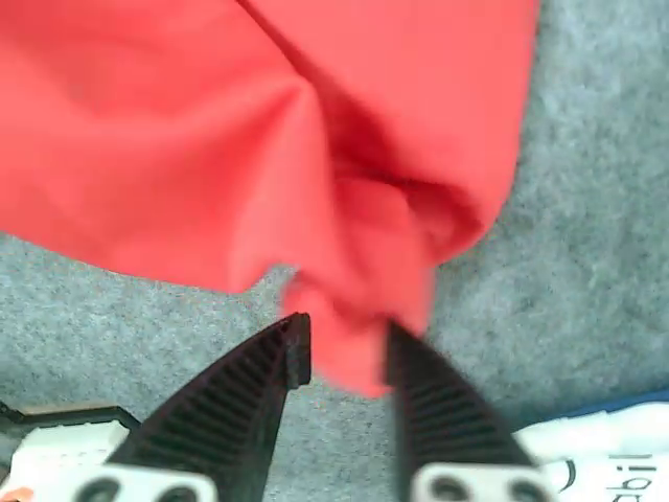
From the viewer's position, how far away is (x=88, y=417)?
257 mm

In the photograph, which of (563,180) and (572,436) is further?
(572,436)

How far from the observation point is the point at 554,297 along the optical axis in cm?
22.2

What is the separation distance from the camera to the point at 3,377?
247 millimetres

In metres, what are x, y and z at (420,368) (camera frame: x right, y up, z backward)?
(0.017, -0.027, -0.108)

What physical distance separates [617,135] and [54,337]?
0.27 meters

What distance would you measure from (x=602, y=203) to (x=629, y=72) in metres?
0.05

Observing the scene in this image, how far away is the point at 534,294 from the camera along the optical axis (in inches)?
8.72

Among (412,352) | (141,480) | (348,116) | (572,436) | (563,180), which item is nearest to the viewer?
(141,480)

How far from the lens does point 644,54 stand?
17.6 cm

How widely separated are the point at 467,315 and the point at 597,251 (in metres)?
0.06

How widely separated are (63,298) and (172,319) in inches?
2.04

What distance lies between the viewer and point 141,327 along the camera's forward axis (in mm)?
233

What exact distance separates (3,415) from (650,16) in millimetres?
355

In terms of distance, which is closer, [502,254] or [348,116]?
[348,116]

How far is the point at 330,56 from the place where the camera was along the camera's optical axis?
16.5 centimetres

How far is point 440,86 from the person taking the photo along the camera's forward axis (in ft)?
0.57

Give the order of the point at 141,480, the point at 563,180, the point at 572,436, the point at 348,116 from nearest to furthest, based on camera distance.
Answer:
the point at 141,480, the point at 348,116, the point at 563,180, the point at 572,436

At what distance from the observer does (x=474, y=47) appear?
171 millimetres

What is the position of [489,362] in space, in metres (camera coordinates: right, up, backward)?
(0.073, -0.056, -0.239)

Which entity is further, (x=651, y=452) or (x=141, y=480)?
(x=651, y=452)

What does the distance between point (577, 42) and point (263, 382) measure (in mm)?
164

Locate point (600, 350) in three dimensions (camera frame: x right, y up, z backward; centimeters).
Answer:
(12.7, -4.9, -23.5)
